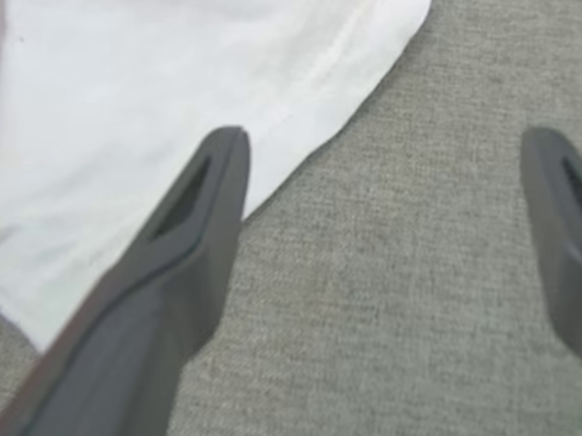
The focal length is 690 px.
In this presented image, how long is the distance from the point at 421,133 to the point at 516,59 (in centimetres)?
3.7

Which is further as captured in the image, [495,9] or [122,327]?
[495,9]

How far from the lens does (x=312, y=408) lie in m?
0.162

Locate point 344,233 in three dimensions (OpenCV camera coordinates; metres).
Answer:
(0.013, 0.003, 0.174)

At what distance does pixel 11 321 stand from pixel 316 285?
72 millimetres

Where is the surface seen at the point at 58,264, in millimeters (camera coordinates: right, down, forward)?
(-56, 10, 177)

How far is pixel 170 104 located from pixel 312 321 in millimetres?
70

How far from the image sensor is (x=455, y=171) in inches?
6.91

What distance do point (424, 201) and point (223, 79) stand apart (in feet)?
0.211

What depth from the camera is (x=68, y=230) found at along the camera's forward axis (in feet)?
0.590

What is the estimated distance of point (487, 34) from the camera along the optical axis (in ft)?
0.622

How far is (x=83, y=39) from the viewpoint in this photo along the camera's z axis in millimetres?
195

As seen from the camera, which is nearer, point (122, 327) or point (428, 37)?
point (122, 327)

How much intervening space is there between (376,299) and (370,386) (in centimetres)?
1.9

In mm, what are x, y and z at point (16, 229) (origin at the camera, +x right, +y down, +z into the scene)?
(-67, 2, 181)

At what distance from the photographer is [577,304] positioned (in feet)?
0.274

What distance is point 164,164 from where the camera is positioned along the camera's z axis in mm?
183

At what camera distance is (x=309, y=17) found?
187 millimetres

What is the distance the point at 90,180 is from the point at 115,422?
121 millimetres

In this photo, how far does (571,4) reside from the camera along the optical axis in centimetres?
19.1
